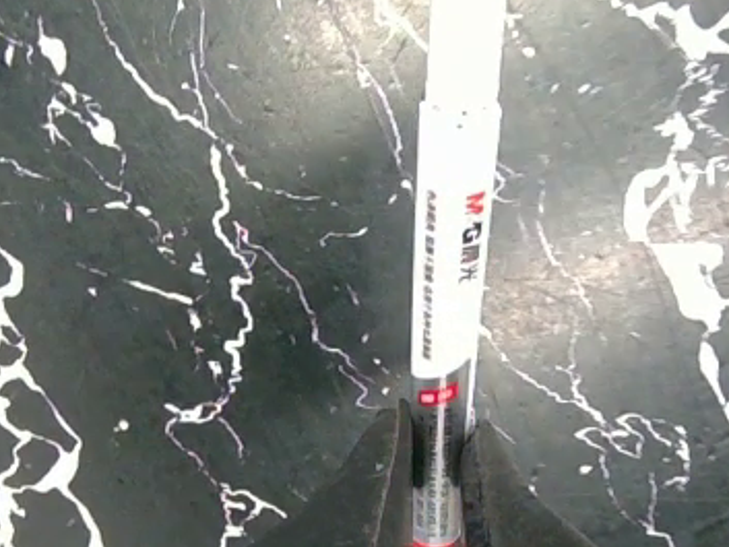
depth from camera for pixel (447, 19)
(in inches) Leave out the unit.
3.5
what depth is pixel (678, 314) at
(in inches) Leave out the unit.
9.0
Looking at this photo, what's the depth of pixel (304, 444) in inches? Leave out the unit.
9.3
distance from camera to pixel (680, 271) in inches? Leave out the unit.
8.9
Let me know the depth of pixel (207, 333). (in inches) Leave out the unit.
9.1
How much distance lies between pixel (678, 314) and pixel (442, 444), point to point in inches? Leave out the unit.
5.0
